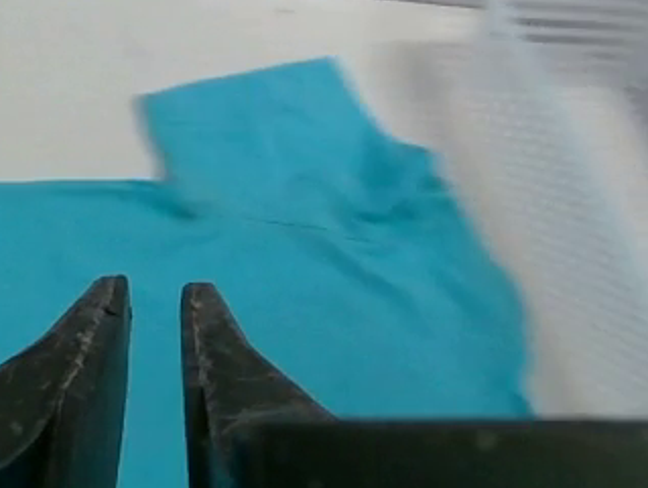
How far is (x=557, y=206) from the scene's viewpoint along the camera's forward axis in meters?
0.532

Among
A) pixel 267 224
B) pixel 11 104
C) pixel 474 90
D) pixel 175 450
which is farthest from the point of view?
pixel 474 90

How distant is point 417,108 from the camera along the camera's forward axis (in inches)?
23.97

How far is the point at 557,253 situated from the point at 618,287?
5.7 cm

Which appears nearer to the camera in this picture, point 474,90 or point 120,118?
point 120,118

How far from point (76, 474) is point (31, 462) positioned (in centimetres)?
1.9

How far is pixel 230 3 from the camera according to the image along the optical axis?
1.856 feet

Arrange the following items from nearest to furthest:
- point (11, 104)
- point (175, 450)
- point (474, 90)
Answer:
1. point (175, 450)
2. point (11, 104)
3. point (474, 90)

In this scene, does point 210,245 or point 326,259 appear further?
point 326,259

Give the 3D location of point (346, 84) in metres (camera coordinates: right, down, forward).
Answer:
(0.015, -0.115, 0.584)

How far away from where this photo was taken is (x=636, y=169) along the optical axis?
0.700 m

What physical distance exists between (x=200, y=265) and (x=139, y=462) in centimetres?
11.8

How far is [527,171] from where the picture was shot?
556 millimetres

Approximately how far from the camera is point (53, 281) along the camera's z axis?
0.408m

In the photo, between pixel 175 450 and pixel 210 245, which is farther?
pixel 210 245

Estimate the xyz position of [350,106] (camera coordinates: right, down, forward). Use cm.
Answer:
(1.7, -9.8, 57.6)

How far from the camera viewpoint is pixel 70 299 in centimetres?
41.0

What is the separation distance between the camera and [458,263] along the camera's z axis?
558 mm

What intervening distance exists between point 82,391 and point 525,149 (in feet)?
1.629

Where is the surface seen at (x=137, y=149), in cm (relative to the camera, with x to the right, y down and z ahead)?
(-11.3, -5.7, 47.2)

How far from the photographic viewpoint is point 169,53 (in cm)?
51.7

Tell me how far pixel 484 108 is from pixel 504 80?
3.8 centimetres

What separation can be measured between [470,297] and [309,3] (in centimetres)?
24.8
